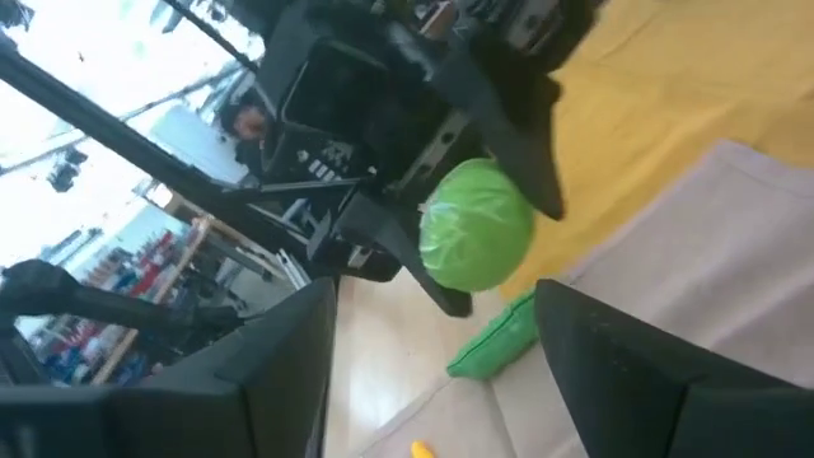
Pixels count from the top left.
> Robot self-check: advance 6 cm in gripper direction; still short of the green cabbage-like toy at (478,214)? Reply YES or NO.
NO
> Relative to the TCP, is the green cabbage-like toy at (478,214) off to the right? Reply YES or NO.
YES
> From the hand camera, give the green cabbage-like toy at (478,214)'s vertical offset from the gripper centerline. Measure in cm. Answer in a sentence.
Looking through the wrist camera, the vertical separation between the gripper's forward line and the green cabbage-like toy at (478,214) is 1.0 cm up.
